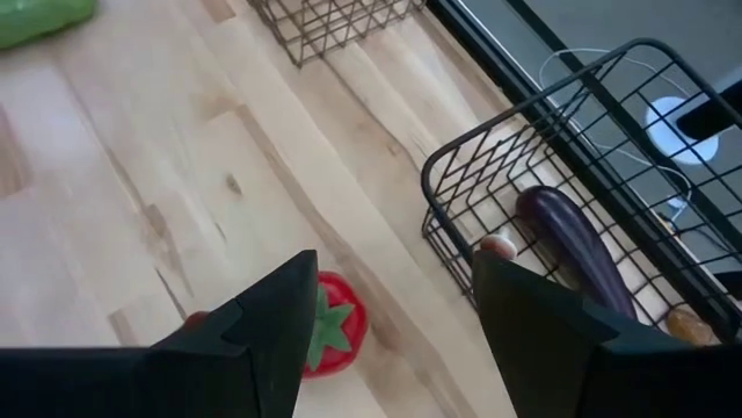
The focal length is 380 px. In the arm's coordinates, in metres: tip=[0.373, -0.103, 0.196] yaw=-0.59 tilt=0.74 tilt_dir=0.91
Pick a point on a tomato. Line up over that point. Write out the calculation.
Tomato: at (331, 328)
Spot straight below the gripper: (368, 319)
Gap right in the picture ≈ -0.024 m
Gap up in the picture ≈ -0.007 m
Picture right, in the arm's axes = (cos(yaw), sin(yaw)) = (cos(-0.59), sin(-0.59)) = (0.831, -0.556)
Picture up, in the arm's axes = (-sin(yaw), cos(yaw)) = (0.556, 0.831)
Move = gap right × picture right + gap up × picture up = -0.024 × (0.831, -0.556) + (-0.007) × (0.556, 0.831) = (-0.024, 0.008) m
New position = tip + move = (0.373, -0.103) + (-0.024, 0.008) = (0.349, -0.095) m
Length of the move = √((-0.024)² + 0.008²) = 0.025 m
Already lined up (within 0.02 m)? 0.025 ≥ 0.02, so no
